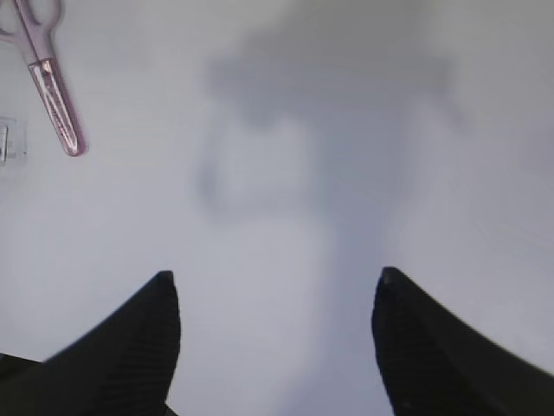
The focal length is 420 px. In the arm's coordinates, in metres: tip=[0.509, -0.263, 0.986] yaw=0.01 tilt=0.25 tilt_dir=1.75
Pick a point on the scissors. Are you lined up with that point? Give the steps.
Scissors: pixel (31, 36)
Going straight down, the gripper lands at: (281, 178)
Error right in the image ≈ -0.175 m
Error up in the image ≈ 0.100 m
Image right, in the arm's axes = (cos(yaw), sin(yaw)) = (cos(0.01), sin(0.01)) = (1.000, 0.010)
Image up, in the arm's axes = (-sin(yaw), cos(yaw)) = (-0.010, 1.000)
Move = error right × image right + error up × image up = -0.175 × (1.000, 0.010) + 0.100 × (-0.010, 1.000) = (-0.176, 0.098) m
New position = tip + move = (0.509, -0.263) + (-0.176, 0.098) = (0.333, -0.165) m
Distance to move = √((-0.176)² + 0.098²) = 0.201 m
Lined up (within 0.02 m)? 0.201 ≥ 0.02, so no
